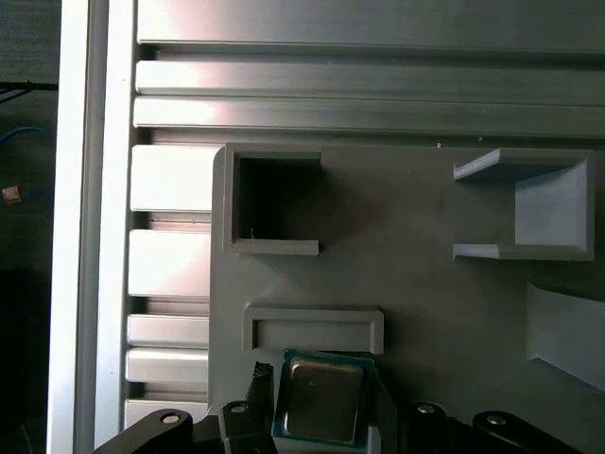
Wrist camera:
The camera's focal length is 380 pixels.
The z-distance from the camera to the bracket at (529, 209) is 15.6 centimetres.
From the viewpoint of this photo, the empty square pocket at (275, 202) is 16.8 centimetres away.
The distance from the camera to the cpu at (320, 400) is 15.3 centimetres.
The surface at (79, 372) sits 17.7 centimetres from the camera.
In this image, the depth of the surface at (379, 221) is roughly 16.8 centimetres.
In the real scene, the cpu at (320, 400) and the empty square pocket at (275, 202) are separated by 8.6 centimetres, point to point.
